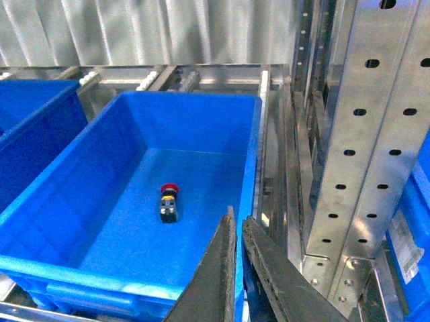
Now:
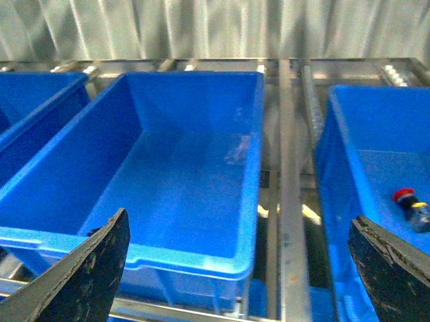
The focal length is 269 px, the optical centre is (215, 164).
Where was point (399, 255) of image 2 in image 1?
on the gripper
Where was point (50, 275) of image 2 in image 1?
on the gripper
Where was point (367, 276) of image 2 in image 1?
on the gripper
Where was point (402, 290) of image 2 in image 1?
on the gripper
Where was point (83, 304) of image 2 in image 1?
on the gripper
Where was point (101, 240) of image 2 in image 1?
on the gripper
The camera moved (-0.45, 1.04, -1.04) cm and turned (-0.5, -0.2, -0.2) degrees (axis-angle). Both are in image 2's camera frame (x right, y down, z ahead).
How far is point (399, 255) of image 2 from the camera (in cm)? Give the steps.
Match in image 1: it moves with the camera, so can't triangulate
Depth by eye ~ 7.4 cm
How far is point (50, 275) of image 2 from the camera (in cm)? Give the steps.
Match in image 1: it moves with the camera, so can't triangulate
Depth by eye ~ 6.8 cm
